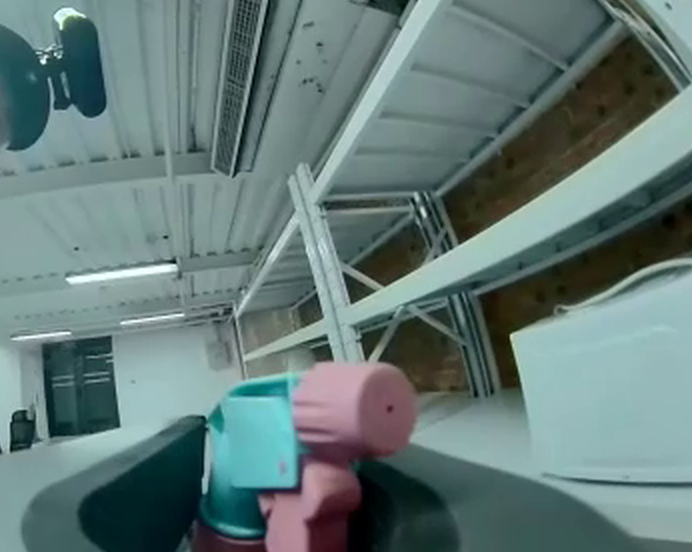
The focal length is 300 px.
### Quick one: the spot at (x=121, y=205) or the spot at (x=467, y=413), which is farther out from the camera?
the spot at (x=121, y=205)

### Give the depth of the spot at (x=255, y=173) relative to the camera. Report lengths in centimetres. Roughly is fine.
200 cm

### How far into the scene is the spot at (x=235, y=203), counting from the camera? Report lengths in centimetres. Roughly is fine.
289 cm

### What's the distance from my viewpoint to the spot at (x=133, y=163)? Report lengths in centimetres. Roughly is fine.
173 cm

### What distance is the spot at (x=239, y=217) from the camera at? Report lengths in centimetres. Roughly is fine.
319 cm

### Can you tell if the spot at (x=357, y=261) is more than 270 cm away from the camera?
nope

